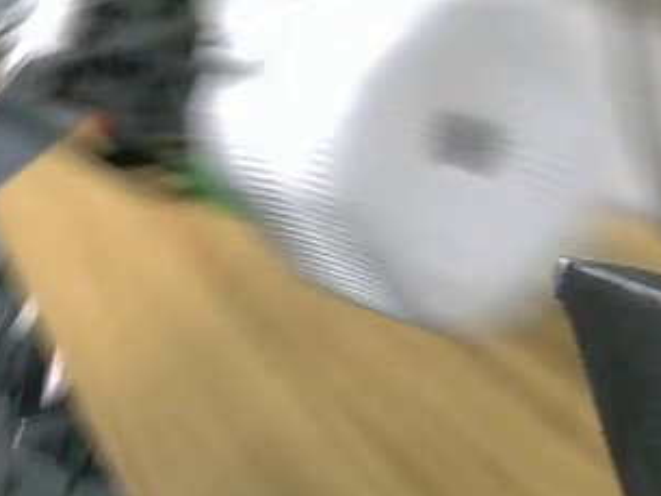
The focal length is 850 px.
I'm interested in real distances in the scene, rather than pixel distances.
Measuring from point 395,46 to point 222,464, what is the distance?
0.351 meters

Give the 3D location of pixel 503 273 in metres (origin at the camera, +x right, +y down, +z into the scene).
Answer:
(0.027, 0.004, 0.141)

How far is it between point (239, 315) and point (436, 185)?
1.248 ft

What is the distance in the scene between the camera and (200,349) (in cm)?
49.4

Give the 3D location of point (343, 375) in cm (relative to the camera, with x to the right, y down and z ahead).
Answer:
(0.5, 6.6, 44.9)

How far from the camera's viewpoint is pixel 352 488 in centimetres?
40.2

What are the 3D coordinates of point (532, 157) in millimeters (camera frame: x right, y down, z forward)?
(31, -15, 140)

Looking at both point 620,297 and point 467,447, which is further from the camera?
point 467,447

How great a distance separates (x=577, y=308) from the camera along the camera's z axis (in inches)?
4.27

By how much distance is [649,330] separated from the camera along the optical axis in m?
0.091

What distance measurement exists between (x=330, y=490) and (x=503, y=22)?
31.5cm

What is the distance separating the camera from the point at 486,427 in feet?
1.320

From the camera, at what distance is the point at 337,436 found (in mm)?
424

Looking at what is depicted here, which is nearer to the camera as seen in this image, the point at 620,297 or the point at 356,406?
the point at 620,297

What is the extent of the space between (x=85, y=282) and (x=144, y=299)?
60 millimetres

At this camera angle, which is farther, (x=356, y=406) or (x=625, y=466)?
(x=356, y=406)

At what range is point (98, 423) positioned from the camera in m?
0.475

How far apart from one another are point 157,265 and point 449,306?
439 millimetres

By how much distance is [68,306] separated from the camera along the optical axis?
1.826ft

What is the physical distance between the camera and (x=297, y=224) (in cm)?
13.5
